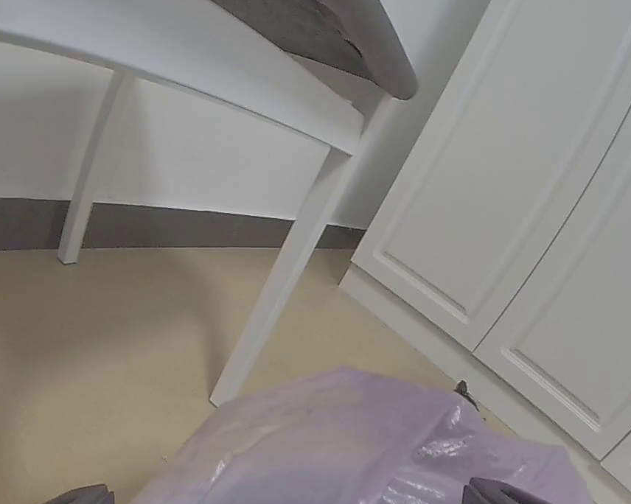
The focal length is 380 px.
> For my depth test, please say which of the spot at pixel 411,312 and the spot at pixel 152,161 is the farther object.
(a) the spot at pixel 152,161 (b) the spot at pixel 411,312
(b)
> Estimate the camera's range to the spot at pixel 586,85.
(a) 72 cm (b) 141 cm
(a)
> How far back from the lens is the spot at pixel 376,102?
(a) 35 cm (b) 60 cm
(a)
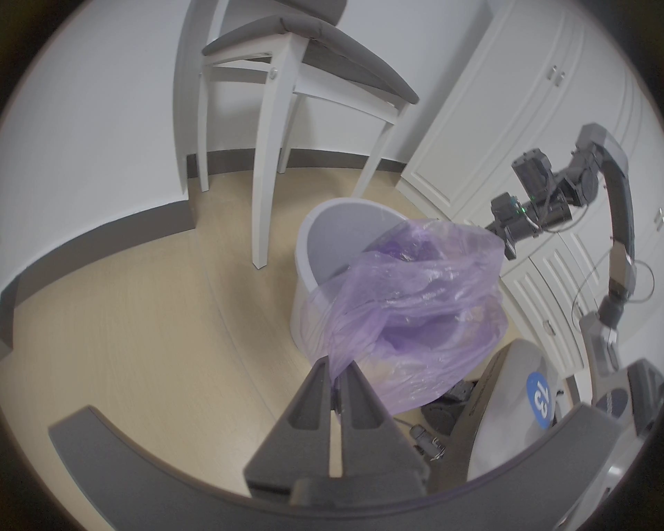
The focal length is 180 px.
> For my depth test, please say which of the spot at pixel 263,313 and the spot at pixel 243,236 is the farther object.
(a) the spot at pixel 243,236 (b) the spot at pixel 263,313
(a)
> Estimate the camera's range to the spot at pixel 259,295.
(a) 37 cm (b) 57 cm
(a)
> How far back from the lens is the spot at pixel 292,384?
(a) 46 cm (b) 29 cm
(b)
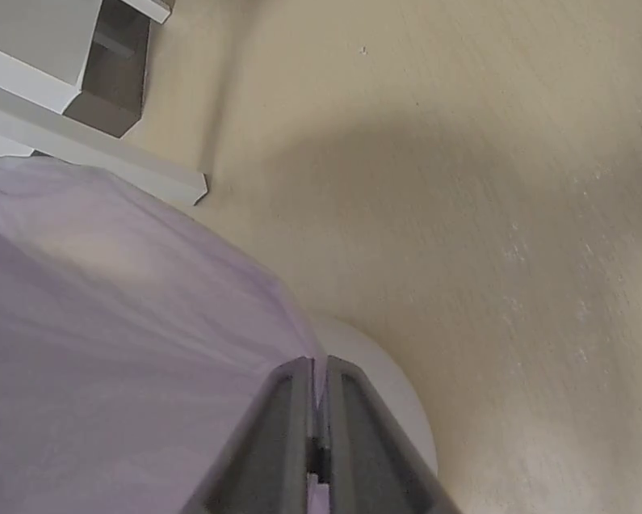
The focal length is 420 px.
> For my depth test, please say which of the spot at pixel 468,385 and the spot at pixel 317,194 is the farther object.
(a) the spot at pixel 468,385 (b) the spot at pixel 317,194
(b)
> Estimate the camera's range to the spot at pixel 238,36.
(a) 42 cm (b) 28 cm
(a)
> How far back from the lens is the spot at pixel 537,286?
(a) 5 cm (b) 21 cm (c) 11 cm
(b)
